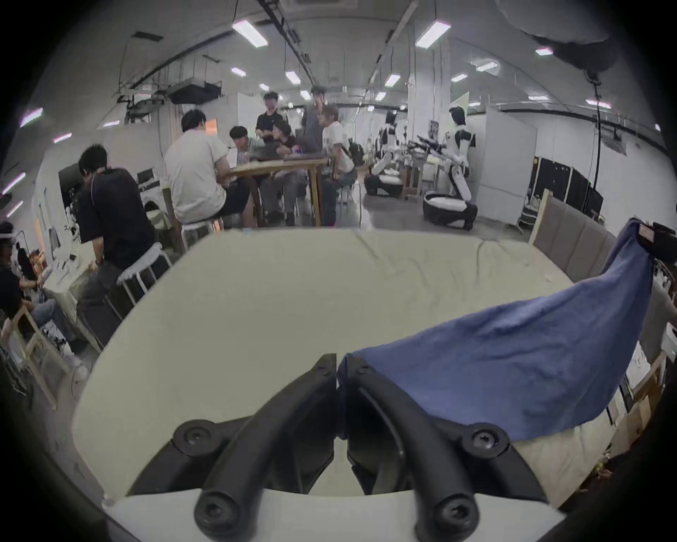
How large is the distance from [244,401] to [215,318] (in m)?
0.27

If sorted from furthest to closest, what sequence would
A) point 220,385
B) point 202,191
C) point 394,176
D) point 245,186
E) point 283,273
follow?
1. point 394,176
2. point 245,186
3. point 202,191
4. point 283,273
5. point 220,385

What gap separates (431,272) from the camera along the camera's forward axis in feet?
2.15

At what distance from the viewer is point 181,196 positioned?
102.2 cm

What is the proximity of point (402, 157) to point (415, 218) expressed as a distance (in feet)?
5.24

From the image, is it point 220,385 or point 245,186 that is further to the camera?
point 245,186

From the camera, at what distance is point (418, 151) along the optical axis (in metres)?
3.00

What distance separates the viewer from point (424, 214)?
2.47m

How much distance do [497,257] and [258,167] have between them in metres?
1.71

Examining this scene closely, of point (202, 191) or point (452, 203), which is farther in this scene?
point (452, 203)

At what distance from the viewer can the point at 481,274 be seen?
639 millimetres

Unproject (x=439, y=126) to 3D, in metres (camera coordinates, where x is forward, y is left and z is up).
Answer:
(3.986, -2.658, 3.840)

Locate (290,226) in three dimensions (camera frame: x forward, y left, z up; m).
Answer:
(2.226, 0.563, 0.519)

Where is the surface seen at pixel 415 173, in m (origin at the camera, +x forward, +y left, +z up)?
(3.623, -1.581, 2.009)

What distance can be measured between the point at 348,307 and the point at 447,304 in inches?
11.34

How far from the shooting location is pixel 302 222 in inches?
90.34

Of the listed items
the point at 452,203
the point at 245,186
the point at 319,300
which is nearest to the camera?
the point at 319,300

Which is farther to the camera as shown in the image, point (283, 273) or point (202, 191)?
point (202, 191)

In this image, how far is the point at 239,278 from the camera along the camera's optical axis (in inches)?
24.69

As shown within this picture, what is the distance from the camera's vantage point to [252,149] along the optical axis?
170.7 centimetres

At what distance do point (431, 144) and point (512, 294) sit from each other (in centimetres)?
195.2

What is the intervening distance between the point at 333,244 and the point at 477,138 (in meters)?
3.20

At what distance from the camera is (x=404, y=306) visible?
52.3cm
